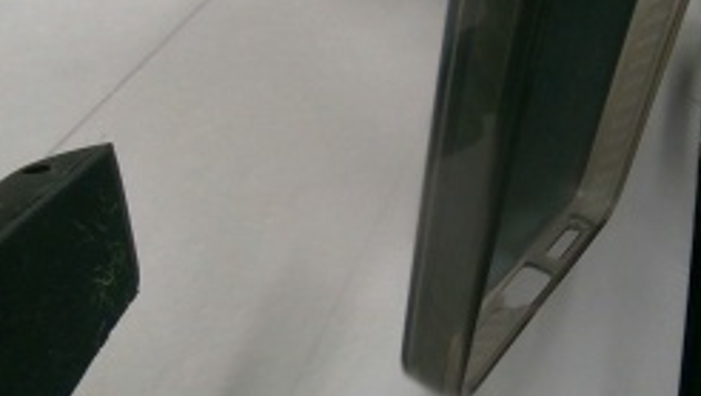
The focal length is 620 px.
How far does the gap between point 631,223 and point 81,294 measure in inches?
7.72

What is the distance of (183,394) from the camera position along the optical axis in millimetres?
156

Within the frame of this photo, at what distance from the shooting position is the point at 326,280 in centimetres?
18.1

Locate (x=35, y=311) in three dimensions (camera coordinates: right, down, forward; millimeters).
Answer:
(-35, 13, 71)

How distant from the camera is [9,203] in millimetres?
74

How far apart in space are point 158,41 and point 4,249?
0.16 meters

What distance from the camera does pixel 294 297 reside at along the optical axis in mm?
176

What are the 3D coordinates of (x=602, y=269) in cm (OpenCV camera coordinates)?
(8.7, 2.5, 20.6)

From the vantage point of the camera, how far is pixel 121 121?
7.69 inches

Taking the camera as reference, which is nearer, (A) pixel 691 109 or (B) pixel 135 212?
(B) pixel 135 212

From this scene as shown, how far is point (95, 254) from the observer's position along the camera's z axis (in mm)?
83

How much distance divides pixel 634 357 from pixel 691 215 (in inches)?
2.90

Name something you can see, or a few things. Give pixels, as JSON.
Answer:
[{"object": "case", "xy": [539, 121]}]

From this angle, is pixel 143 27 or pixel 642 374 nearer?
pixel 642 374

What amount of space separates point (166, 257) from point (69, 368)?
99mm

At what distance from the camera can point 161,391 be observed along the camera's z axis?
15.5 cm

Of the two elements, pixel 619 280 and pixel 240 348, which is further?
pixel 619 280

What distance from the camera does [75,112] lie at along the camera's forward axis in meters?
0.19
